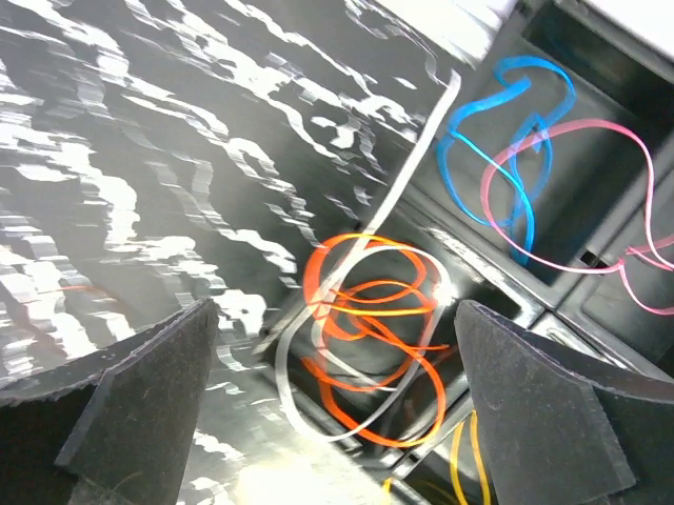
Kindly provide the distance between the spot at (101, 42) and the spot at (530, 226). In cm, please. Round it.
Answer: Roughly 39 cm.
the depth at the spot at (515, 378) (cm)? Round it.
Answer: Roughly 10 cm.
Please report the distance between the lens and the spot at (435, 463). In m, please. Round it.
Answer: Roughly 0.33 m.
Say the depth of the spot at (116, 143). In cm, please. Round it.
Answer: Roughly 36 cm.
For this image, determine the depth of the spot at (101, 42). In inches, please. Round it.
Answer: Roughly 14 in.
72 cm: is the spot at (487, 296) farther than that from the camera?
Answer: No.
